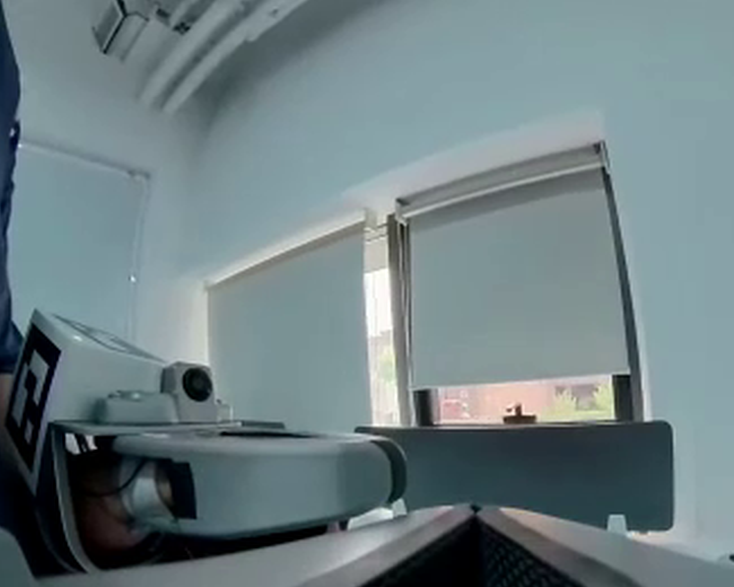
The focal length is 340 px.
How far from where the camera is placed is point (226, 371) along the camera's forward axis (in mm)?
1847

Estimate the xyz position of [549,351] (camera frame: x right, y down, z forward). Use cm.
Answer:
(51.1, 15.8, 85.9)

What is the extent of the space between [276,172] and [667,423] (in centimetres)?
162.8

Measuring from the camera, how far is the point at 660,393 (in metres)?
0.501

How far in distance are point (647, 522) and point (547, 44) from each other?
4.209 feet

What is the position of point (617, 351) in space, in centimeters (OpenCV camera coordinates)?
(66.7, 14.4, 74.2)

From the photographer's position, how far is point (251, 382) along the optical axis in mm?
1673

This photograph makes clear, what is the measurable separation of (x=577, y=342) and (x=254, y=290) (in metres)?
1.476

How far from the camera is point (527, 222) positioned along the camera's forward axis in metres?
0.962

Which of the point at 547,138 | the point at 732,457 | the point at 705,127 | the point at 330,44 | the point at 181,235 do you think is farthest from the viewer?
the point at 181,235

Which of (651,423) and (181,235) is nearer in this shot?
(651,423)

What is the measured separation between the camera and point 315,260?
4.853 feet

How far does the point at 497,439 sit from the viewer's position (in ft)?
2.169

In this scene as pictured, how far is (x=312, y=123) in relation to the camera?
4.694ft

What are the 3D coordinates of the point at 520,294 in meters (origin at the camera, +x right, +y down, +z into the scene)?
(0.447, -0.005, 0.940)

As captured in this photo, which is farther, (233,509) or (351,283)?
(351,283)

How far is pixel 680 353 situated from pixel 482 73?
972mm

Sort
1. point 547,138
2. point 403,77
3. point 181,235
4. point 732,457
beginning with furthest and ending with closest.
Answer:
point 181,235 > point 403,77 > point 547,138 > point 732,457

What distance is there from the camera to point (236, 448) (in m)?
0.100

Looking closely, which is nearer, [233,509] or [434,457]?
[233,509]

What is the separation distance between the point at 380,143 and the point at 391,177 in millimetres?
136

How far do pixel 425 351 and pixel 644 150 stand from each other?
2.851ft

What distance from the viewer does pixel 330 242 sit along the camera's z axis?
4.697 ft
